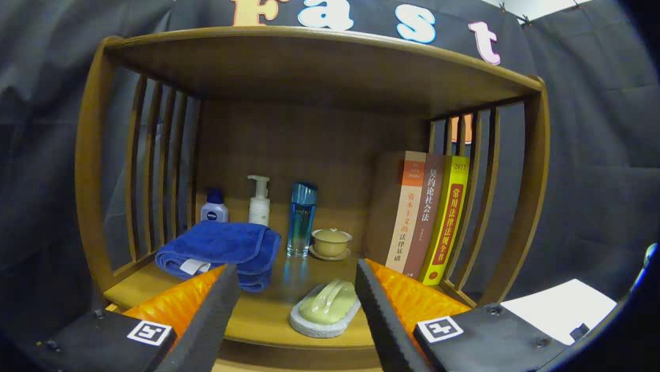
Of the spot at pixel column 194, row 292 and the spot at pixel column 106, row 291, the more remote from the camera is the spot at pixel column 106, row 291.
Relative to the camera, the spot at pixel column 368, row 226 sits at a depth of 60.4 centimetres.
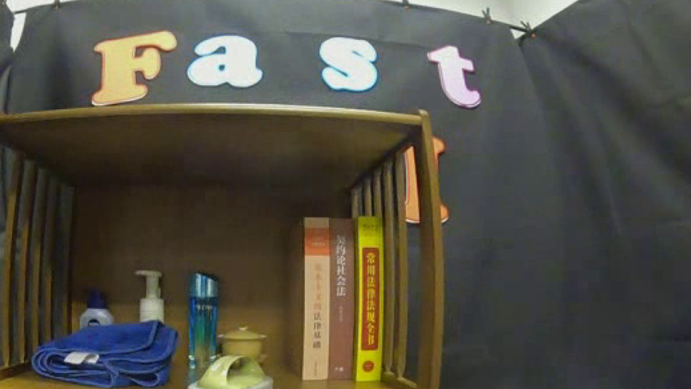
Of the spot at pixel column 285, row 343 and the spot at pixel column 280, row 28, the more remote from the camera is the spot at pixel column 280, row 28.
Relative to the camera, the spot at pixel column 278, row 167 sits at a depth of 71.7 centimetres.
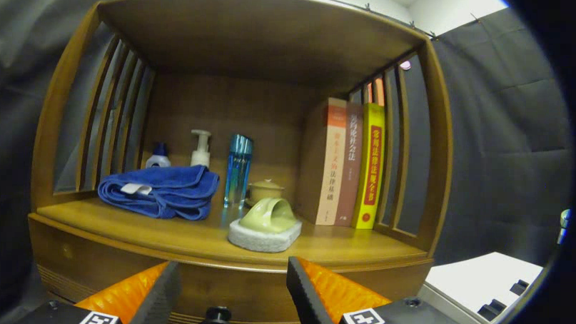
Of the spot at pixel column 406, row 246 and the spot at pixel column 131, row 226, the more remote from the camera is the spot at pixel column 406, row 246.
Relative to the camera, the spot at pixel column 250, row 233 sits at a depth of 24.9 centimetres.
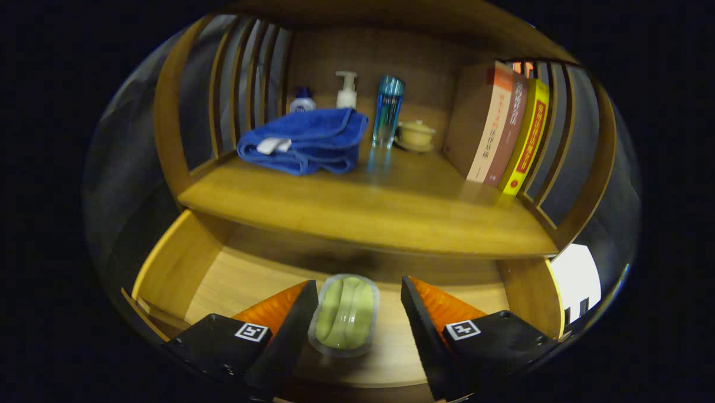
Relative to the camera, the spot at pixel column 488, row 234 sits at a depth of 18.7 centimetres.
